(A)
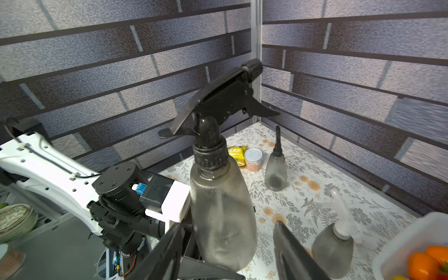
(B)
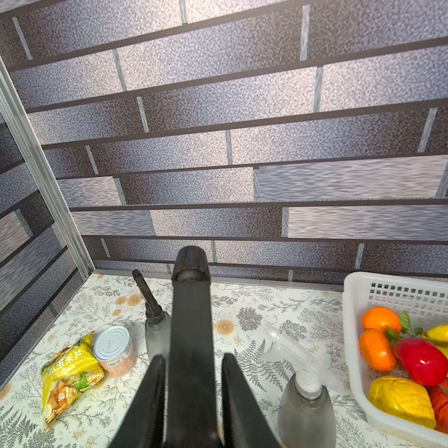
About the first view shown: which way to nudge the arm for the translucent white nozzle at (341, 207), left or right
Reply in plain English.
That's right.
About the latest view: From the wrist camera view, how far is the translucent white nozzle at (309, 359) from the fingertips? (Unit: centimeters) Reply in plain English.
It measures 25.7 centimeters.
